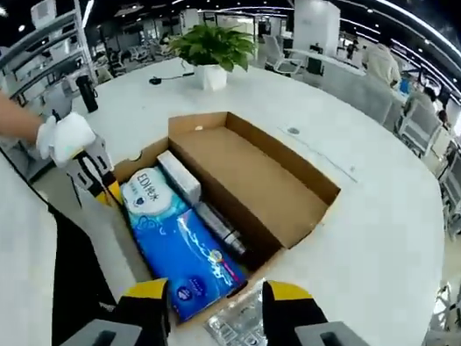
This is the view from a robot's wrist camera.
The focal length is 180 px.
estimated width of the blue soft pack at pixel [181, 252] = 9.8cm.
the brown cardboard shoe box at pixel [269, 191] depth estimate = 31.0cm.
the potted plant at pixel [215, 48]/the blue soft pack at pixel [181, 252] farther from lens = The potted plant.
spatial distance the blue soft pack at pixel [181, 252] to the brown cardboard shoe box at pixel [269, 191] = 18.0cm.
